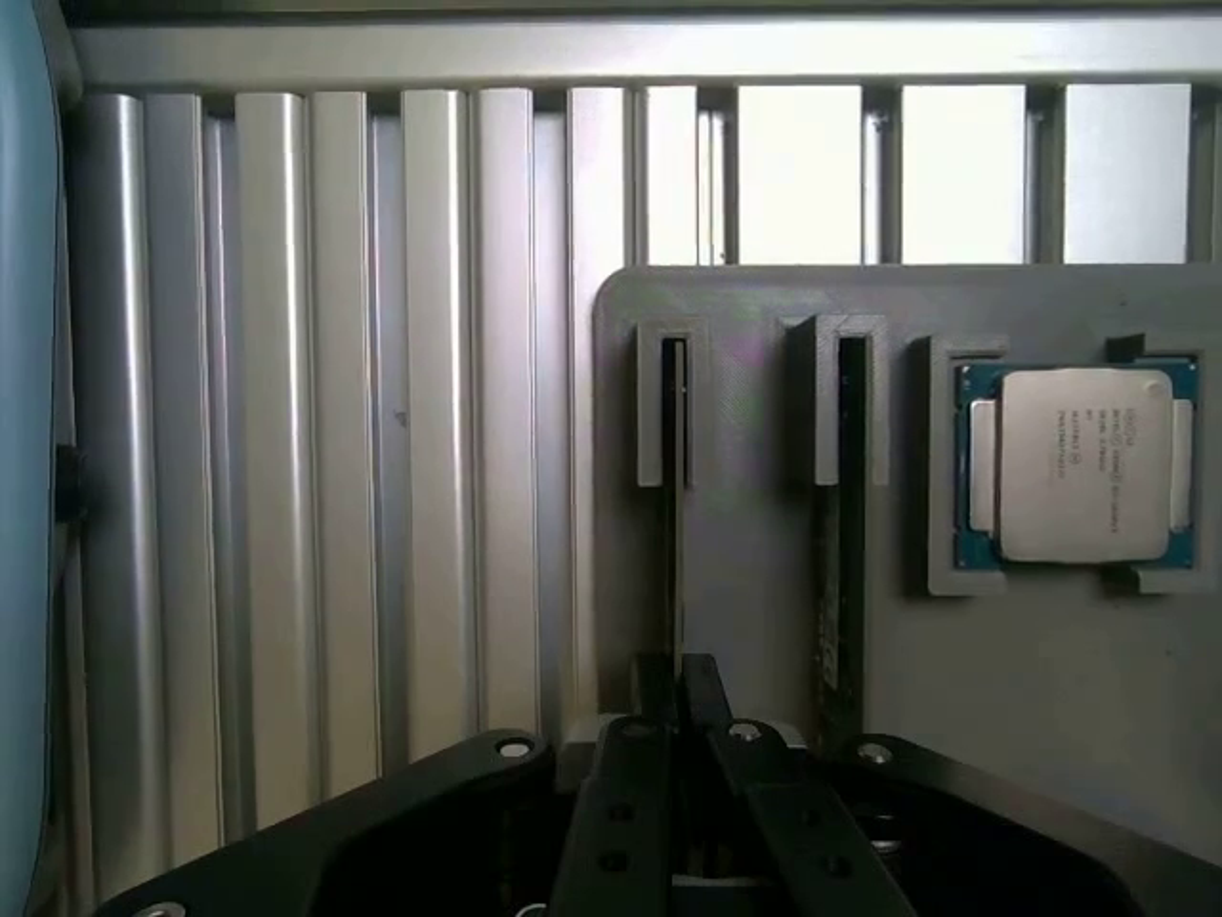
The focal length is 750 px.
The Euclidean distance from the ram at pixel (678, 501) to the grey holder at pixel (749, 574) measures 3 centimeters.
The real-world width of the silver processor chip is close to 4 centimeters.
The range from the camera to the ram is 16 centimeters.
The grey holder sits 18 centimeters from the camera.
